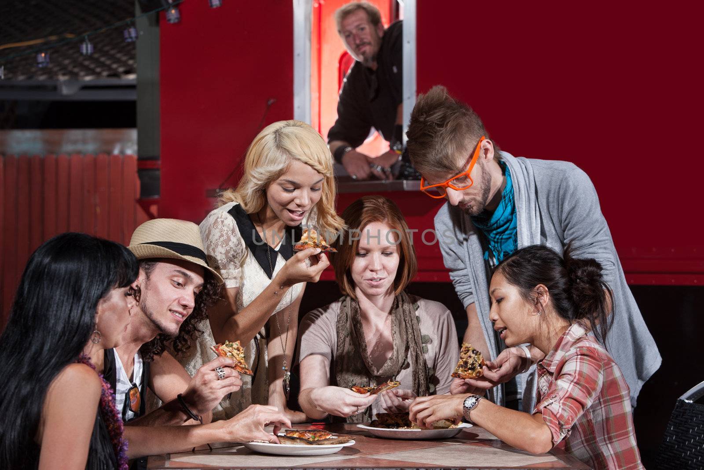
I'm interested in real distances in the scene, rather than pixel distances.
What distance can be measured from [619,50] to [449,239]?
172 cm

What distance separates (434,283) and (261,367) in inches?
56.5

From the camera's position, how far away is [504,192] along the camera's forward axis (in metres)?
2.92

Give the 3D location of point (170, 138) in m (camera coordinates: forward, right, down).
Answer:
(5.38, -1.33, -0.71)

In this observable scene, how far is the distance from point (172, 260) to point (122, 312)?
19.6 inches

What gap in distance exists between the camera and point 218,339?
9.27 feet

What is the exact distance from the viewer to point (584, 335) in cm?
233

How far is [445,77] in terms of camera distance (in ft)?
14.6

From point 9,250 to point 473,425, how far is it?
25.8ft

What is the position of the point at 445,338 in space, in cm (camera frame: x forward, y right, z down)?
(303, 39, 43)

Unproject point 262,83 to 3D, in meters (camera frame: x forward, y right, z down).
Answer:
(5.05, -0.61, -1.04)

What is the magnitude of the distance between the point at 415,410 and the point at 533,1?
9.45 ft

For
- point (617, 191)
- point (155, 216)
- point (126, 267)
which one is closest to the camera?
point (126, 267)

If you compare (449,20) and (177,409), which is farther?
(449,20)

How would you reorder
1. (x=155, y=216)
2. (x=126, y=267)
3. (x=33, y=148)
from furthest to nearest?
(x=33, y=148) > (x=155, y=216) > (x=126, y=267)

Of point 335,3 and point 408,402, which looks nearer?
point 408,402

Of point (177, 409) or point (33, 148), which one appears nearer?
point (177, 409)

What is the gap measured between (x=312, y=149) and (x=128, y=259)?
1.00 meters

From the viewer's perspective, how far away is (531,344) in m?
2.73

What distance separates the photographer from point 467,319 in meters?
3.95

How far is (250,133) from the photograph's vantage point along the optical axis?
202 inches

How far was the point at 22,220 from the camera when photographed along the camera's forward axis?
372 inches

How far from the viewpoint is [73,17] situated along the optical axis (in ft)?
27.9
